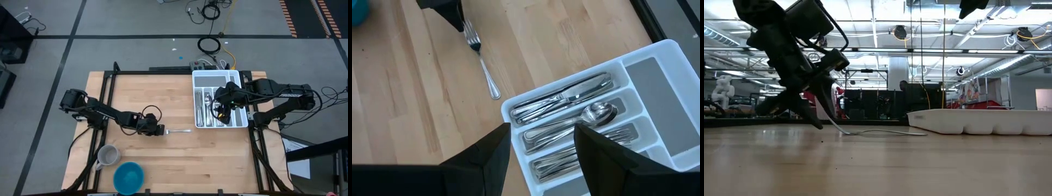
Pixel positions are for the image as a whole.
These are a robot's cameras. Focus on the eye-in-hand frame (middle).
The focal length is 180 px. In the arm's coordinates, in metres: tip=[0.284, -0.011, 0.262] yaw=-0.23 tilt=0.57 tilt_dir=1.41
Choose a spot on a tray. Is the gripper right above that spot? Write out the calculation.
Tray: pixel (656, 60)
Going straight down, the gripper lands at: (537, 133)
Gap right in the picture ≈ 0.274 m
Gap up in the picture ≈ 0.163 m
Picture right, in the arm's axes = (cos(yaw), sin(yaw)) = (cos(-0.23), sin(-0.23)) = (0.974, -0.228)
Picture up, in the arm's axes = (-sin(yaw), cos(yaw)) = (0.228, 0.974)
Move = gap right × picture right + gap up × picture up = 0.274 × (0.974, -0.228) + 0.163 × (0.228, 0.974) = (0.304, 0.096) m
New position = tip + move = (0.284, -0.011) + (0.304, 0.096) = (0.588, 0.085) m
Length of the move = √(0.304² + 0.096²) = 0.319 m
Lined up (within 0.02 m)? 0.319 ≥ 0.02, so no
